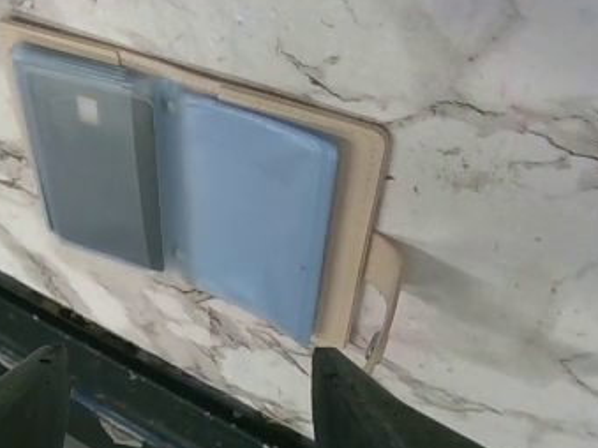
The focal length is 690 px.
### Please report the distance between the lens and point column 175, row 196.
roughly 266 mm

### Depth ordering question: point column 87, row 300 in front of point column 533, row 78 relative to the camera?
no

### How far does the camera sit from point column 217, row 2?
roughly 218 mm

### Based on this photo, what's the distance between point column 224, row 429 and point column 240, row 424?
roughly 13 mm

